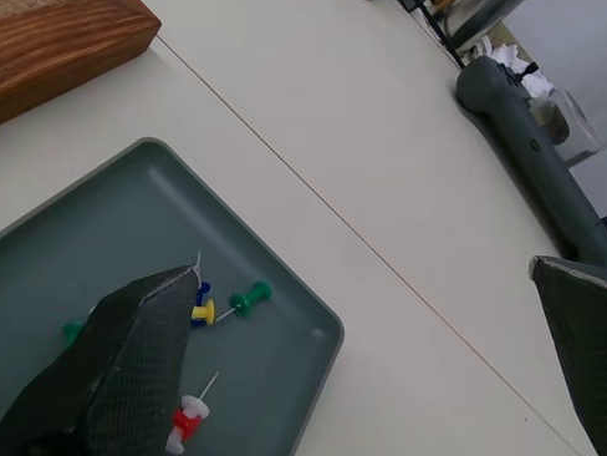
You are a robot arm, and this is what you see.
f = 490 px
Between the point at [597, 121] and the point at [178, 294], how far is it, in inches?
20.9 inches
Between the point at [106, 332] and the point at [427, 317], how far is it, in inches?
8.3 inches
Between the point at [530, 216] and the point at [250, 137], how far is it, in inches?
12.3 inches
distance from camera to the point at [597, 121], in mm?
491 millimeters
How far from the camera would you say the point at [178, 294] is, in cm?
8.9 centimeters
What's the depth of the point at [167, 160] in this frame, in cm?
17.1 centimeters
